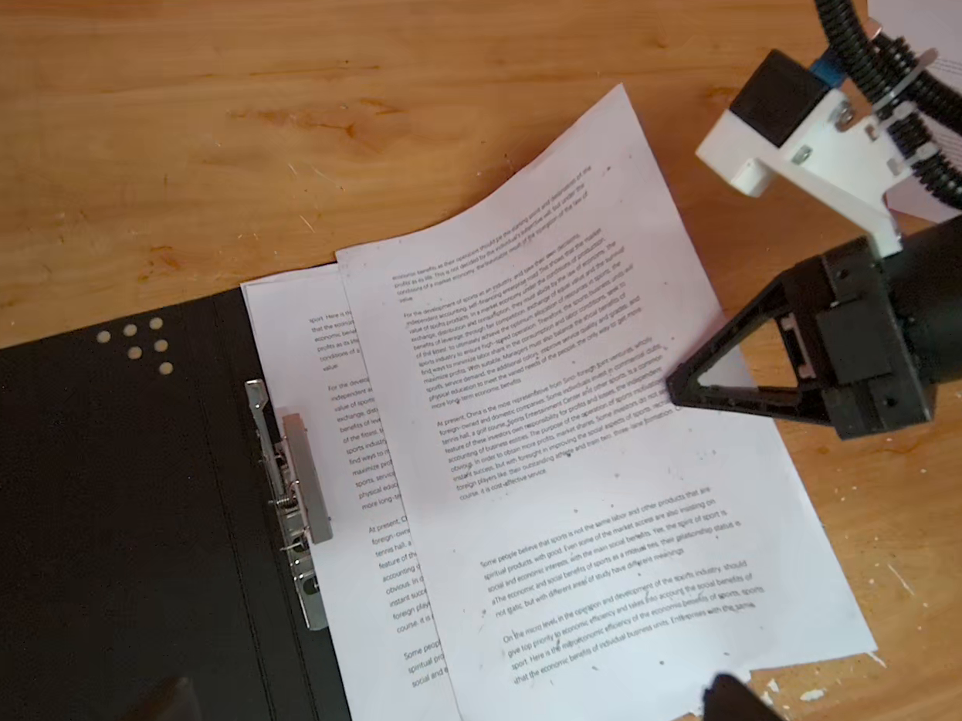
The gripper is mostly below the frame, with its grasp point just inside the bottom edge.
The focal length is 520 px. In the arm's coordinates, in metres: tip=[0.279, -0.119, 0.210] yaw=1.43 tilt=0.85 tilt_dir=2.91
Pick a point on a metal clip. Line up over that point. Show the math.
Metal clip: at (298, 506)
Where the gripper would land: (396, 657)
Gap right in the image ~ -0.056 m
Gap up in the image ~ 0.072 m
Image right, in the arm's axes = (cos(yaw), sin(yaw)) = (cos(1.43), sin(1.43)) = (0.140, 0.990)
Image up, in the arm's axes = (-sin(yaw), cos(yaw)) = (-0.990, 0.140)
Move = gap right * image right + gap up * image up = -0.056 * (0.140, 0.990) + 0.072 * (-0.990, 0.140) = (-0.079, -0.045) m
New position = tip + move = (0.279, -0.119) + (-0.079, -0.045) = (0.200, -0.164) m
Length of the move = sqrt((-0.079)**2 + (-0.045)**2) = 0.091 m
Lined up before moving (within 0.02 m)? 0.091 >= 0.02, so no
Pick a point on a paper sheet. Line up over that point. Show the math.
Paper sheet: at (628, 560)
Where the gripper would land: (396, 657)
Gap right in the image ~ 0.134 m
Gap up in the image ~ 0.047 m
Image right, in the arm's axes = (cos(yaw), sin(yaw)) = (cos(1.43), sin(1.43)) = (0.140, 0.990)
Image up, in the arm's axes = (-sin(yaw), cos(yaw)) = (-0.990, 0.140)
Move = gap right * image right + gap up * image up = 0.134 * (0.140, 0.990) + 0.047 * (-0.990, 0.140) = (-0.028, 0.139) m
New position = tip + move = (0.279, -0.119) + (-0.028, 0.139) = (0.251, 0.020) m
Length of the move = sqrt((-0.028)**2 + 0.139**2) = 0.142 m
Lined up before moving (within 0.02 m)? 0.142 >= 0.02, so no
